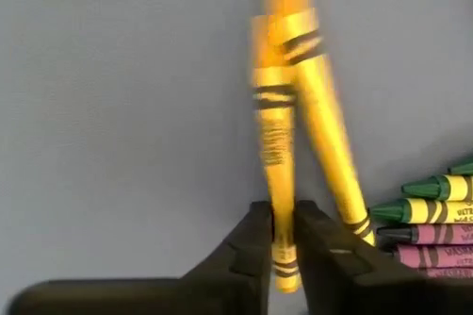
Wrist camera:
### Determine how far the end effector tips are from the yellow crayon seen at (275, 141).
Distance is 0.037 m.

